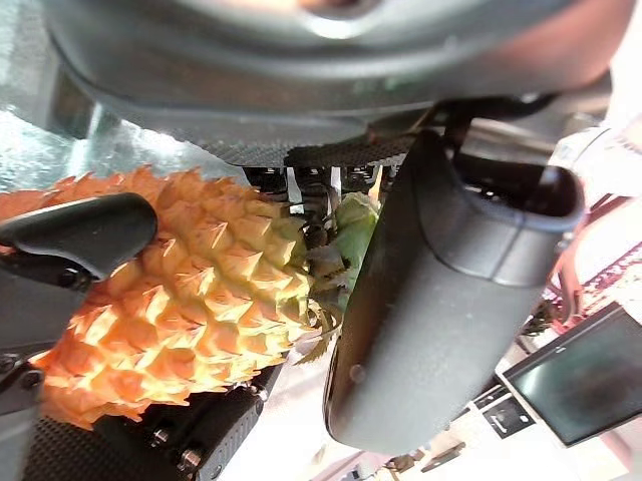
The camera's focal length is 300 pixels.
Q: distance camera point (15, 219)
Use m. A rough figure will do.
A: 0.07 meters
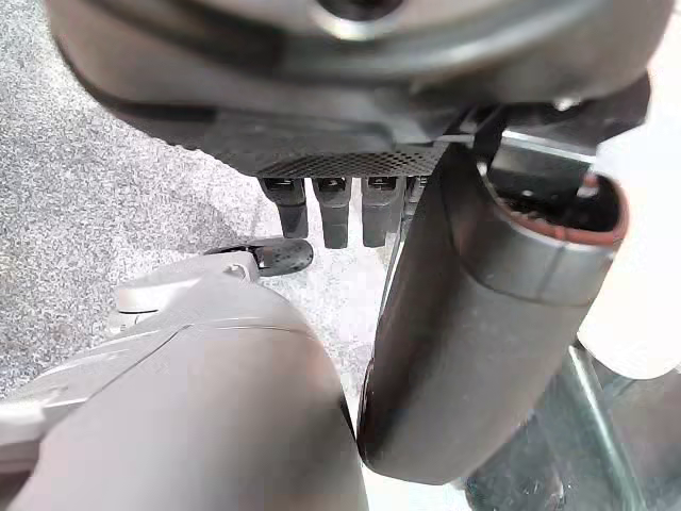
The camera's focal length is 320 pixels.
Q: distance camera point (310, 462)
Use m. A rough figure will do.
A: 0.09 meters
